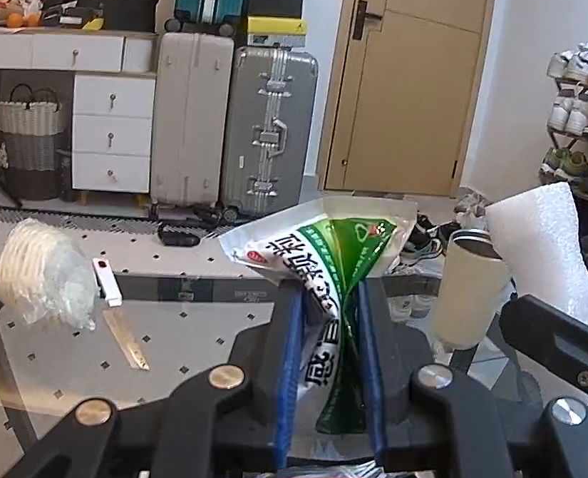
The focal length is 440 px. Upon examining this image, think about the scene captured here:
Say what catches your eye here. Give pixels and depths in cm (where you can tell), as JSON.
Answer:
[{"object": "green-and-white pouch", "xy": [328, 268], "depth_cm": 12.3}, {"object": "glass counter", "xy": [64, 368]}]

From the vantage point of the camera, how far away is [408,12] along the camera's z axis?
208.9 cm

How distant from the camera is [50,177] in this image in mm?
1696

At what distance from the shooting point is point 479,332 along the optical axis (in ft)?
1.585

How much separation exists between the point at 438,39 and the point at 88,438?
256.0cm

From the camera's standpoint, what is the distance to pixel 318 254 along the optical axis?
0.126 meters

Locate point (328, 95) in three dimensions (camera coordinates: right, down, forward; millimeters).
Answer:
(180, -754, 2219)

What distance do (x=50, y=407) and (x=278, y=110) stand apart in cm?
153.1

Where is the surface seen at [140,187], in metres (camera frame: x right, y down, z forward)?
(-0.650, -0.202, 1.759)

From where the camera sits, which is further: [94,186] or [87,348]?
[94,186]

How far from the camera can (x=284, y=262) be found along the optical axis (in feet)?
0.406

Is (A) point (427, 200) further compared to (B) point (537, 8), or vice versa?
(A) point (427, 200)

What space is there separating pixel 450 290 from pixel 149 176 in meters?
1.522

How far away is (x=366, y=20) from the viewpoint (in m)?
2.071

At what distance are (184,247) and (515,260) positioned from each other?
1539mm

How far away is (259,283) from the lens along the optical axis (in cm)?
59.4

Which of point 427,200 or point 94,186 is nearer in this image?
point 94,186

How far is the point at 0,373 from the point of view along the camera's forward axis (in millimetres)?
350
